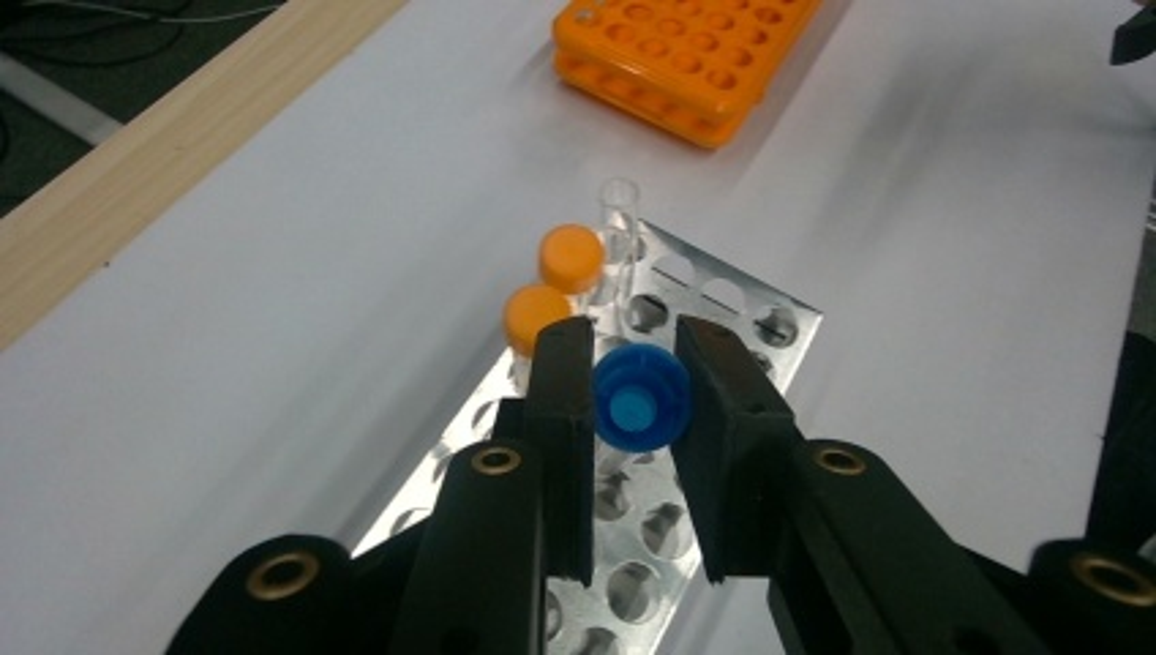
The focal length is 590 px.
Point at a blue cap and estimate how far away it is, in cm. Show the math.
Pixel: (639, 375)
Opposite edges: (642, 345), (642, 451)
Size in pixels = 451 - 345 = 106 px
True size: about 1.6 cm
Distance = focal length * true size / size in pixels = 590 * 1.6 / 106 = 8.9 cm
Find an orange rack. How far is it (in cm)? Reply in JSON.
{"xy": [677, 58], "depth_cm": 34.4}
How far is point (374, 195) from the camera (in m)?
0.349
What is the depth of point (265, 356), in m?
0.303
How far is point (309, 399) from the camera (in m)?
0.294
